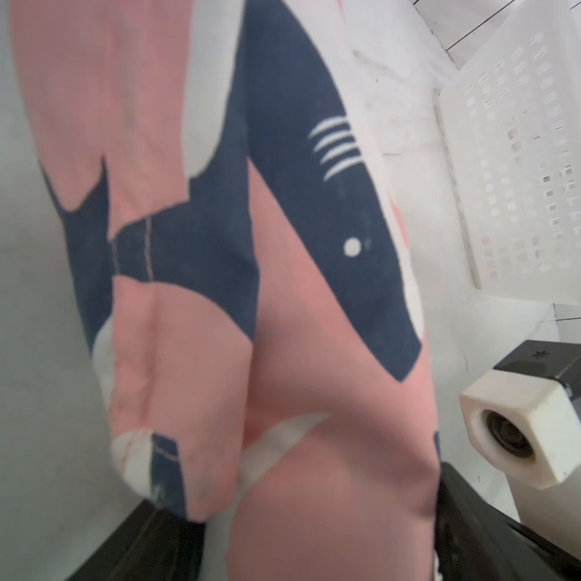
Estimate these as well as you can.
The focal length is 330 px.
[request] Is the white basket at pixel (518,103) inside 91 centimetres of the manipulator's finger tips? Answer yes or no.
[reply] Yes
